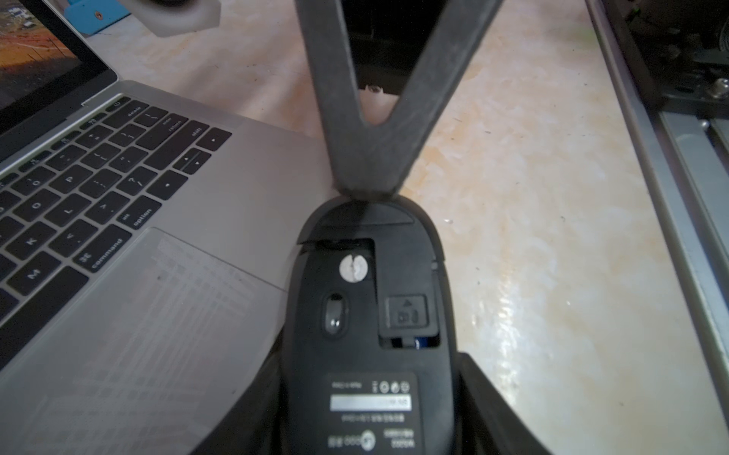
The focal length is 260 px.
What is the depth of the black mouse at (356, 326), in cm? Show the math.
True span ~ 5.7 cm
Edges: (283, 329), (454, 324)
Span in pixels = sqrt((454 - 283)**2 + (329 - 324)**2) = 171 px
Depth = focal length * true span / span in pixels = 260 * 5.7 / 171 = 8.7 cm
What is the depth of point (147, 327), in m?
0.11
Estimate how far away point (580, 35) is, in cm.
23.6
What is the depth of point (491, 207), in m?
0.14
